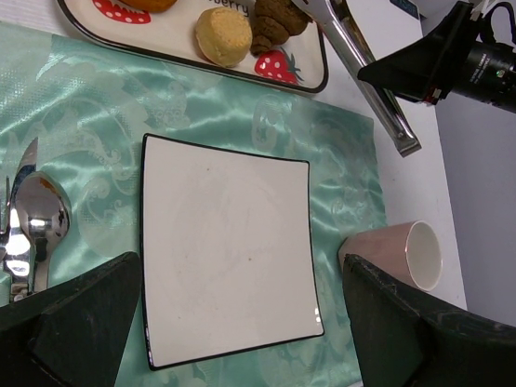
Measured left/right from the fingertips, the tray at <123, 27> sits 127 millimeters left.
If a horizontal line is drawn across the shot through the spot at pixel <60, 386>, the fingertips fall above it.
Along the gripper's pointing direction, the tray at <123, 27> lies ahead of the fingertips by 296 millimeters.
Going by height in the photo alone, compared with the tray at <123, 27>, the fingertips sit lower.
